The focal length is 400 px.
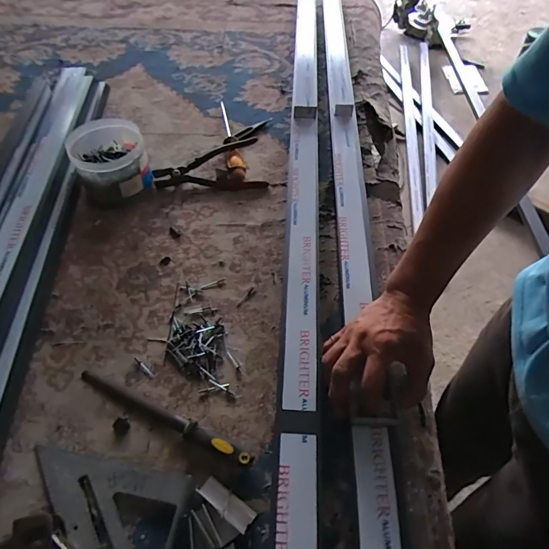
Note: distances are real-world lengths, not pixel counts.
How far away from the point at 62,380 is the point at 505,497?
0.536 meters

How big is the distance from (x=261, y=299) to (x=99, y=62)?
785mm

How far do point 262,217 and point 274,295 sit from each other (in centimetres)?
15.0

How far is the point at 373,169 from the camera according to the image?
0.706 metres

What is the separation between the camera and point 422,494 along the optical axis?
41.5cm

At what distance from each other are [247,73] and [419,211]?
3.508ft

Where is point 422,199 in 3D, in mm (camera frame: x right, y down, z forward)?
(658, -331, 1767)

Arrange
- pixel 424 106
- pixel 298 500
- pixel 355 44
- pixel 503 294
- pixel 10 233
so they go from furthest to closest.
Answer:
pixel 424 106, pixel 503 294, pixel 355 44, pixel 10 233, pixel 298 500

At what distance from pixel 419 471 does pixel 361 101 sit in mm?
715

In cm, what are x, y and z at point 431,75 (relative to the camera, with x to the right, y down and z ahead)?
(92.3, -117.0, 234.0)

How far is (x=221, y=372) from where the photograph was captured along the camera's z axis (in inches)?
19.32

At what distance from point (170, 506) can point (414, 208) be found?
5.283 ft

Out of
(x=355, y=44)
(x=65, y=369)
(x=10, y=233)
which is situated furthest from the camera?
(x=355, y=44)

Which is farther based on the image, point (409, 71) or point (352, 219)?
point (409, 71)

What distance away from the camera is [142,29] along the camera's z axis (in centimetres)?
107.3

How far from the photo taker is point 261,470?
0.427 meters

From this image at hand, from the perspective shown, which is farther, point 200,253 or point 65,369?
point 200,253

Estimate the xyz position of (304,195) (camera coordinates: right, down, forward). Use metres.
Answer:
(0.049, -0.130, 0.652)

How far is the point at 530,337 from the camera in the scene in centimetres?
41.6

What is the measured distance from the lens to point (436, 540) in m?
0.392

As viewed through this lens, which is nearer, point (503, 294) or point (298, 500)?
point (298, 500)

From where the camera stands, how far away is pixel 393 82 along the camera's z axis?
2220 millimetres

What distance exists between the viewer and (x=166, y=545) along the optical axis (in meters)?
0.386
